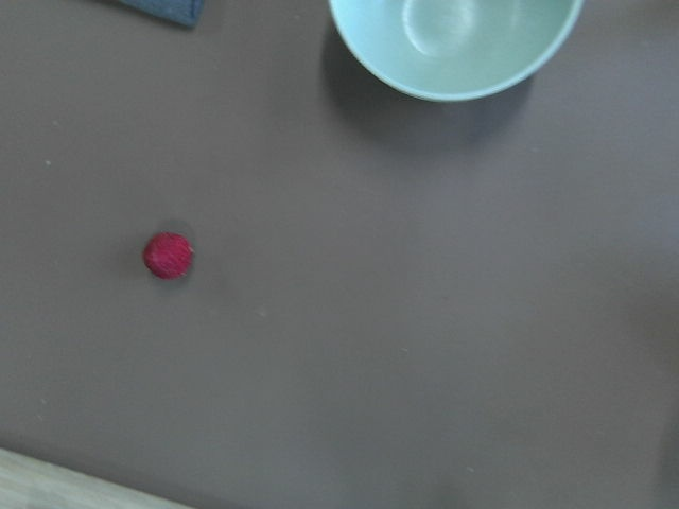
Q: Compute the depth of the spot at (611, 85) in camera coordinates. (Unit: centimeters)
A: 30.0 centimeters
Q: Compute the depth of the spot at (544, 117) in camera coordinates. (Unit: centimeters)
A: 30.6 centimeters
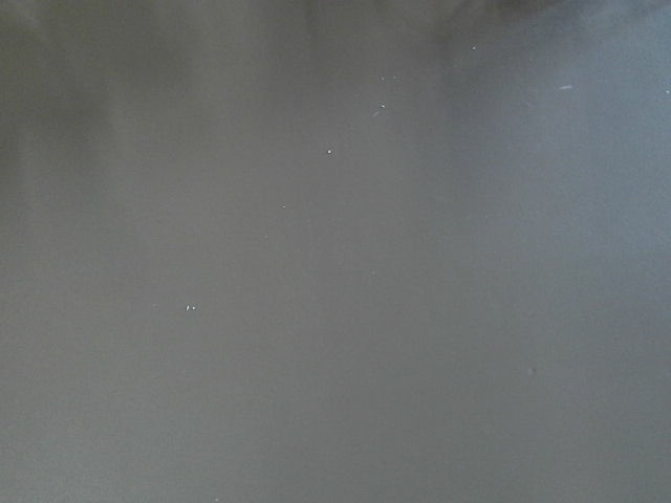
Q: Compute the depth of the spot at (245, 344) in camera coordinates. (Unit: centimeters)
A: 32.9 centimeters
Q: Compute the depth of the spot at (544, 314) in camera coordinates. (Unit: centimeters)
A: 33.7 centimeters
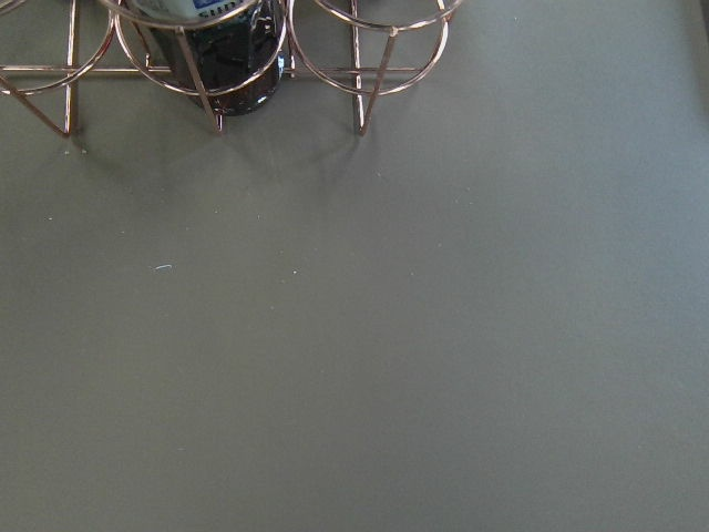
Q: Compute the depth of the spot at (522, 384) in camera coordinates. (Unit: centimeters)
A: 32.0 centimeters
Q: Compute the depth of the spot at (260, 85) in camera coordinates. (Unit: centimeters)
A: 30.0 centimeters
